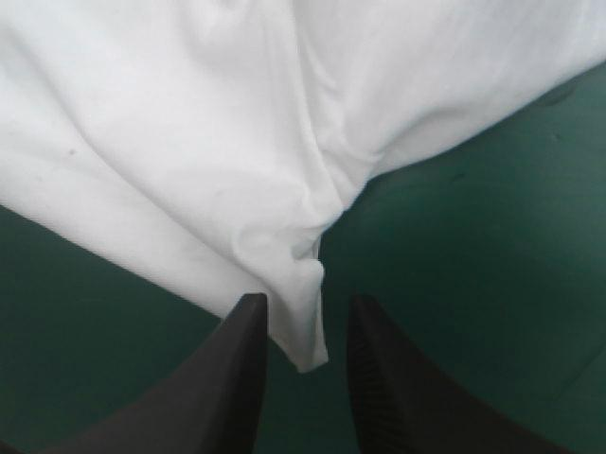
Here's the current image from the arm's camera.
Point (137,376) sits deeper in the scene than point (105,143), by 33 mm.
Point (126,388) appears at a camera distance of 194 mm.
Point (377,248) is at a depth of 149 mm.
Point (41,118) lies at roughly 177 mm from the camera.
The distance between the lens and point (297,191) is 144 mm.
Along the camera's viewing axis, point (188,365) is 84 mm out.
